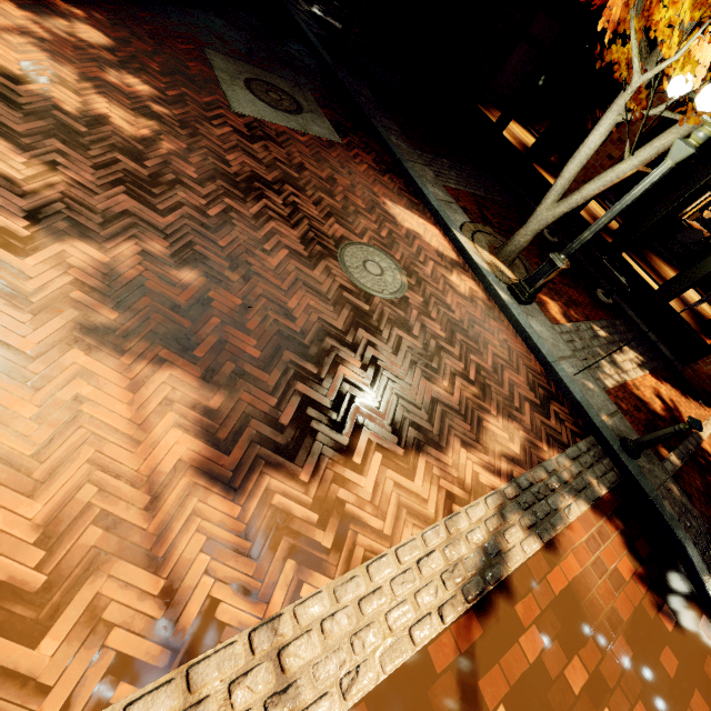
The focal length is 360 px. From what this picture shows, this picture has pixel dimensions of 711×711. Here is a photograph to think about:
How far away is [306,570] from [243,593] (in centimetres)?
41

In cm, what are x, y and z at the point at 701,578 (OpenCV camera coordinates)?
(386, 248, 396)

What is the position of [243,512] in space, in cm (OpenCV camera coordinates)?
(-75, 106, 239)

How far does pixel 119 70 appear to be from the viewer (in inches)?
185

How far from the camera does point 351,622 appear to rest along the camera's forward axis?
2.30 metres

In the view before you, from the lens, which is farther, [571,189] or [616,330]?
[571,189]

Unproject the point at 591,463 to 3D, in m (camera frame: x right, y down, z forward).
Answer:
(2.96, 1.36, 4.46)

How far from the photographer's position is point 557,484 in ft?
12.9

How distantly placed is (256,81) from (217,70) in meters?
0.72

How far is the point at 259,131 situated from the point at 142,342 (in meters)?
4.33

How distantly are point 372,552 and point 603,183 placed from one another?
5.94 meters

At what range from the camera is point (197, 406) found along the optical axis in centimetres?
265

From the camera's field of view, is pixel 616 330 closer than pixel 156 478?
No

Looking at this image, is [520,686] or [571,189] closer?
[520,686]

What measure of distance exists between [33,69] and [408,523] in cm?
615

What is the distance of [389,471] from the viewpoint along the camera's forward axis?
308cm

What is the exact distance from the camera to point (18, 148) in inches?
128

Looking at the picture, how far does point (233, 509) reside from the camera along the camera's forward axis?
2.37 metres

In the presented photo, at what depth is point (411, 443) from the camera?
336 cm

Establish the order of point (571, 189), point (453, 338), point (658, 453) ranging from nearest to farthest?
1. point (453, 338)
2. point (658, 453)
3. point (571, 189)

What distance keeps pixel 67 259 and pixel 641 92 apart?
22.3 feet

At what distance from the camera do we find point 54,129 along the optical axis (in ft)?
11.8

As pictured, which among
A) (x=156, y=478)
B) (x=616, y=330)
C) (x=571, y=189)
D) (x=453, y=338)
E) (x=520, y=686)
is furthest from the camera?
(x=571, y=189)
